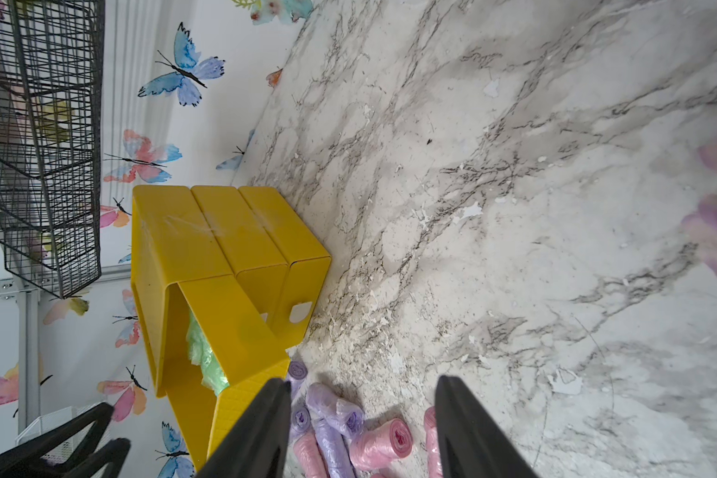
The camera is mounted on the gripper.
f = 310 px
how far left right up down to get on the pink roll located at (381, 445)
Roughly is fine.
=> Right by 3 cm / down by 31 cm
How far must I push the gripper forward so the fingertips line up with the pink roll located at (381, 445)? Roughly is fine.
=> Around 16 cm
